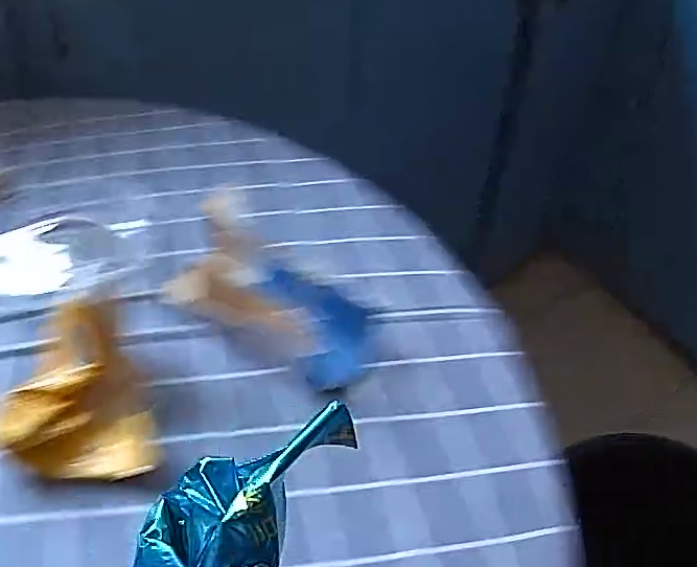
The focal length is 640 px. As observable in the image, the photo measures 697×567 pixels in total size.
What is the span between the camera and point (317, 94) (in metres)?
0.73

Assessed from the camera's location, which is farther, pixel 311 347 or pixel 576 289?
pixel 576 289

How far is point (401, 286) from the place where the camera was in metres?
0.28

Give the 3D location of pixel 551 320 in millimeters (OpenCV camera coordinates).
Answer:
(420, 57, 1285)

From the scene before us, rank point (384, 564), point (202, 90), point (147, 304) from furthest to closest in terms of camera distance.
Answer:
point (202, 90)
point (147, 304)
point (384, 564)

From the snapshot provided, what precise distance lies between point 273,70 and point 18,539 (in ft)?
1.93

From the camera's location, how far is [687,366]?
1.27m

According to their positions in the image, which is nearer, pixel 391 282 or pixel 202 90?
pixel 391 282

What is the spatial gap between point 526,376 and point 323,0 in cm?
54.0

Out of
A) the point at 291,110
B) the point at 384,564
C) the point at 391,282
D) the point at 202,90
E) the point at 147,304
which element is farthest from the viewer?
the point at 291,110

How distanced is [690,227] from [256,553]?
4.268ft

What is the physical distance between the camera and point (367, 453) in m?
0.21

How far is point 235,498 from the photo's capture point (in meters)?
0.11

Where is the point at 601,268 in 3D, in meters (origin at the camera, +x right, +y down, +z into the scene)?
(0.579, -0.062, 1.396)

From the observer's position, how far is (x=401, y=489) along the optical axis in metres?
0.20

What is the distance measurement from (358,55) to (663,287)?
2.885 feet

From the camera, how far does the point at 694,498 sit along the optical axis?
0.33 metres

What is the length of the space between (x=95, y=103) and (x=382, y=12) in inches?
17.11

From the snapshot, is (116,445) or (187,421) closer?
(116,445)

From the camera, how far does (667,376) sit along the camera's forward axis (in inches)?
48.47

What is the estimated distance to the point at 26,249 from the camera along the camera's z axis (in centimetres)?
27.5

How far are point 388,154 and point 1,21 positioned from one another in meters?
0.54

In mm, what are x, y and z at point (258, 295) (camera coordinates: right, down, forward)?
(-32, 4, 228)
